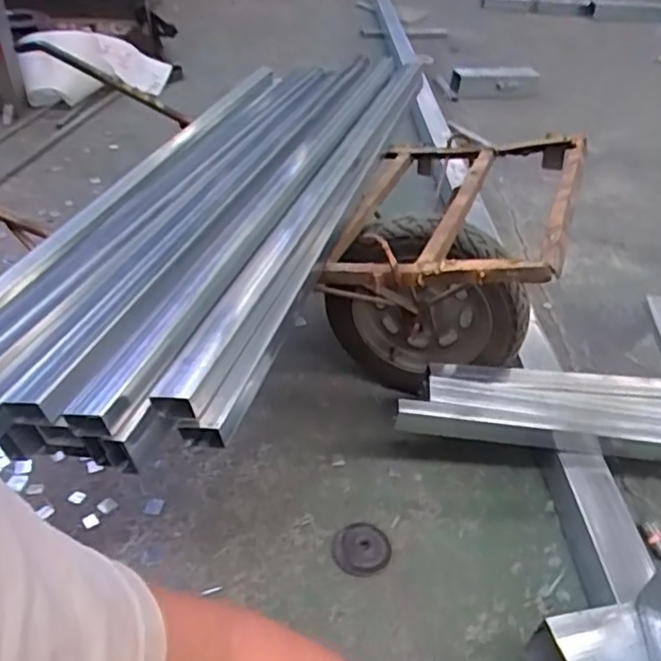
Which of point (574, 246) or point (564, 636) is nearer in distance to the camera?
point (564, 636)

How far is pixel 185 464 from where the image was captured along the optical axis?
3.543 feet

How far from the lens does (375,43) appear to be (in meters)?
2.619

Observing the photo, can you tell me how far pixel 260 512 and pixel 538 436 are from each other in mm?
477

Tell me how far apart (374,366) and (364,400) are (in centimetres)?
6.9

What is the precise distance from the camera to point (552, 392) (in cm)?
108.8

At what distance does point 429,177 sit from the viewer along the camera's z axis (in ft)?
4.150

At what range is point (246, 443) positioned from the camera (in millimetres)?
1119

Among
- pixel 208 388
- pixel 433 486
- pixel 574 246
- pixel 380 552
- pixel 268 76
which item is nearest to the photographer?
pixel 208 388

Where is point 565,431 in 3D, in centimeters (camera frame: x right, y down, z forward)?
(39.0, 16.7, 103.5)

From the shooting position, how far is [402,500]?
1.053m

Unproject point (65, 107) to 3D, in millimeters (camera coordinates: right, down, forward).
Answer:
(-852, -717, 2010)

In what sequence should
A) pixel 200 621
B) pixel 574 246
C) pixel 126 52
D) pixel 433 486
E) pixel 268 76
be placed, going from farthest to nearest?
pixel 126 52 > pixel 574 246 > pixel 268 76 > pixel 433 486 > pixel 200 621

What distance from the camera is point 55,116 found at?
6.349 feet

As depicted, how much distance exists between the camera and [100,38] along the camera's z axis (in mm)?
2257

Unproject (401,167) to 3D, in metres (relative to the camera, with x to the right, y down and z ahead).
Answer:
(0.137, -0.314, 1.199)

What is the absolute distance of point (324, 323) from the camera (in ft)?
4.443

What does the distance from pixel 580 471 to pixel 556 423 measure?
0.292ft

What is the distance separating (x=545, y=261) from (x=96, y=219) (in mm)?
664

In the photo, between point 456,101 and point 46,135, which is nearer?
point 46,135

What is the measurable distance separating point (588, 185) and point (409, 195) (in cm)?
67.7

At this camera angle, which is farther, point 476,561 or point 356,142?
point 356,142

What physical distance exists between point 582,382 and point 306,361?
0.524m
